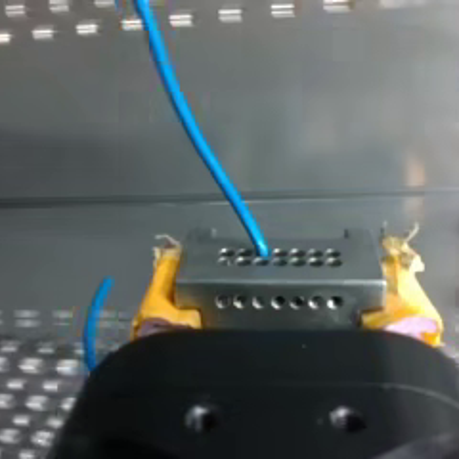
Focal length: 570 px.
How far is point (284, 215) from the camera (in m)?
0.25
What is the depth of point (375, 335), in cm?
8.8
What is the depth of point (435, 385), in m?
0.08
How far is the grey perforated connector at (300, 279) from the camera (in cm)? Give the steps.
Real size ≈ 4.1 cm
Edges: (176, 279), (383, 279)
Size in pixels = 383 − 176 = 207 px
Depth = focal length × real size / size in pixels = 570 × 4.1 / 207 = 11.3 cm
